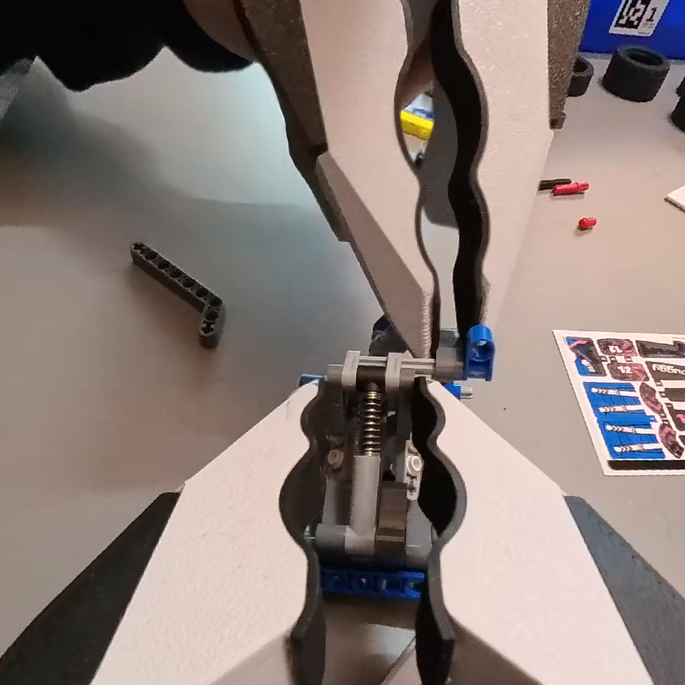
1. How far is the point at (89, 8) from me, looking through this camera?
23.9 centimeters
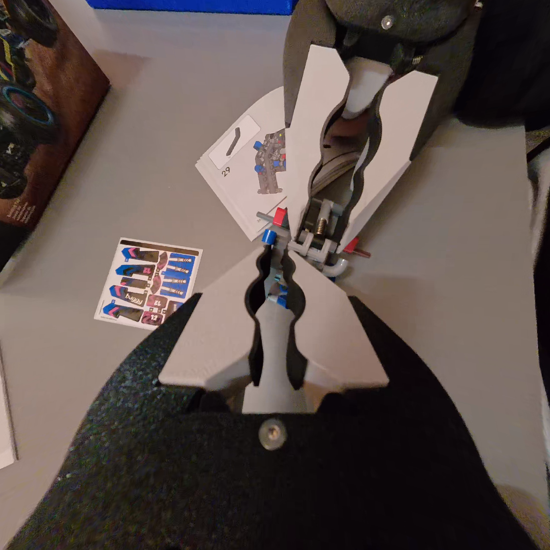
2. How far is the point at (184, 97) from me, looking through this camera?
25.6 centimeters
